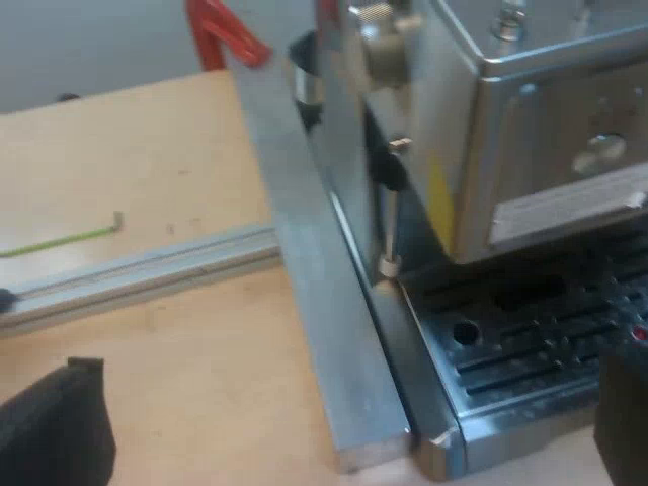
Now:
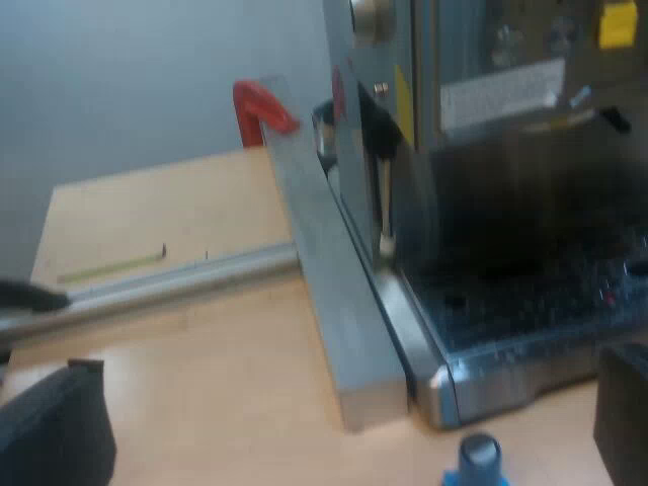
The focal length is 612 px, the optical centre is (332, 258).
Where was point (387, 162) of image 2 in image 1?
[394, 192]
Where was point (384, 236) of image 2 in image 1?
[386, 260]
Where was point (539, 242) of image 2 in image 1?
[561, 250]
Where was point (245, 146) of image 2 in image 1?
[204, 69]
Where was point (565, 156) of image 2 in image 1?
hidden
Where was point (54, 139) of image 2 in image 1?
out of view
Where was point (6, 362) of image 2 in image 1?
out of view
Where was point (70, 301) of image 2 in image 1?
[13, 302]
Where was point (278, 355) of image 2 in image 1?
[262, 372]
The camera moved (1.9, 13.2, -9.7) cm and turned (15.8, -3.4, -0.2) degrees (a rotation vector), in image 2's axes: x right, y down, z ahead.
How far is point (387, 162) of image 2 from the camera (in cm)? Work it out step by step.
In image 1: (394, 192)
Lens distortion: small
With the camera's turn undone = (394, 192) rotated by (-15.8, 3.4, 0.2) degrees = (432, 362)
Disparity in y = 362 - 162 = 200 px
Pixels from centre = 362 - 258 = 104 px
Depth = (focal length * move down - pixels from centre * move ahead) / disparity = (612 * 13.2 - 104 * (-9.7)) / 200 = (8078.4 - (-1008.8)) / 200 = 9087.2 / 200 = 45.4 cm
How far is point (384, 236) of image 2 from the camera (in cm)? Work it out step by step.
In image 1: (386, 260)
Lens distortion: small
With the camera's turn undone = (386, 260) rotated by (-15.8, 3.4, 0.2) degrees = (426, 434)
Disparity in y = 434 - 236 = 198 px
Pixels from centre = 434 - 258 = 176 px
Depth = (focal length * move down - pixels from centre * move ahead) / disparity = (612 * 13.2 - 176 * (-9.7)) / 198 = (8078.4 - (-1707.2)) / 198 = 9785.6 / 198 = 49.4 cm
